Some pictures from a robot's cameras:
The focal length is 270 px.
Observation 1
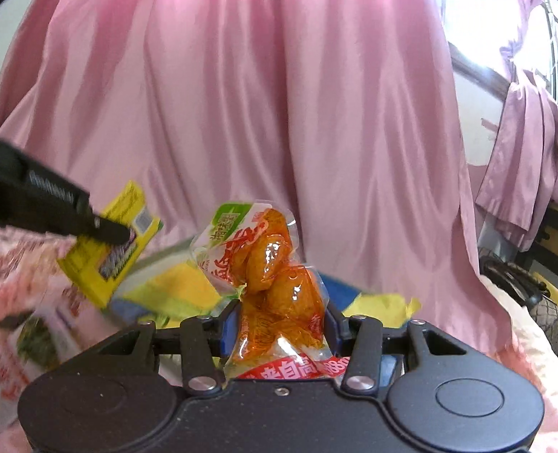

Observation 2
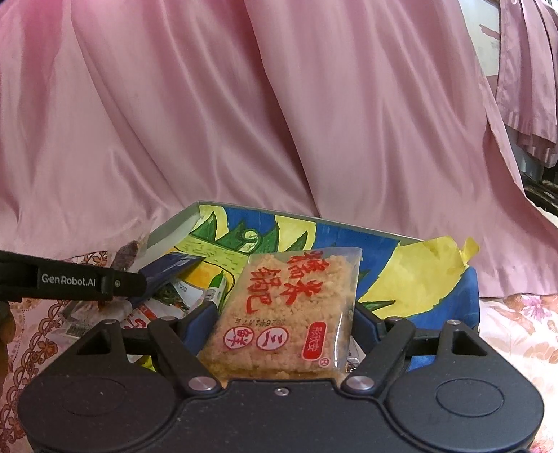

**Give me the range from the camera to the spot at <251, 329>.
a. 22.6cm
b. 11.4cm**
b

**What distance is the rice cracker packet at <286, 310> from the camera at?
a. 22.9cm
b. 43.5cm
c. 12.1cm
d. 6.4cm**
c

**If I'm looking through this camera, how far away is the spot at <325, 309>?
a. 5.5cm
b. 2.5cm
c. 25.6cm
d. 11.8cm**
d

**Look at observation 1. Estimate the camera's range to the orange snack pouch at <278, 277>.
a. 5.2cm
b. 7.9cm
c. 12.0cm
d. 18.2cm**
c

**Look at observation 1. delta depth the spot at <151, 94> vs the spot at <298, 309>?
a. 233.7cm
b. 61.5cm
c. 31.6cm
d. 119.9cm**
c

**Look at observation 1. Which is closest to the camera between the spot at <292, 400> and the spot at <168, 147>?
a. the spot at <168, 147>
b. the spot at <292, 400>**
b

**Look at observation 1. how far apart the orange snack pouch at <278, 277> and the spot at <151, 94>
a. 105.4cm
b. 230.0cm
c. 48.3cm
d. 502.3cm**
c

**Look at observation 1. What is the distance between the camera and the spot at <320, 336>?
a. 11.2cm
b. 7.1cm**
a

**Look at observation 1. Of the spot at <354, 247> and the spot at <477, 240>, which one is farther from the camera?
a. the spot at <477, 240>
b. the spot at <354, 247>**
a

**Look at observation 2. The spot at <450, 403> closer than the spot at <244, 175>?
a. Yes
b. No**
a

